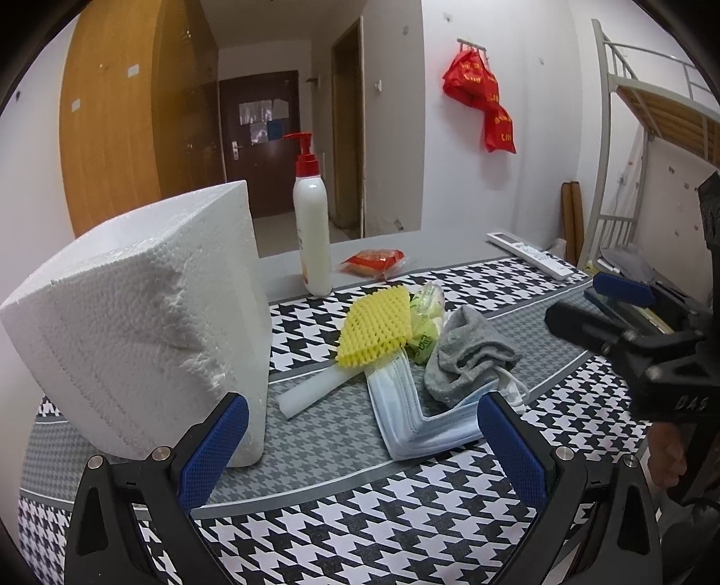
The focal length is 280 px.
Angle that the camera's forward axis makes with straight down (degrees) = 58
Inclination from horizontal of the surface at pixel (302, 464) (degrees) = 0
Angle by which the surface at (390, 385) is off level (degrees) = 34
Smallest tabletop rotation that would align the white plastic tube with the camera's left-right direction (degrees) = 39
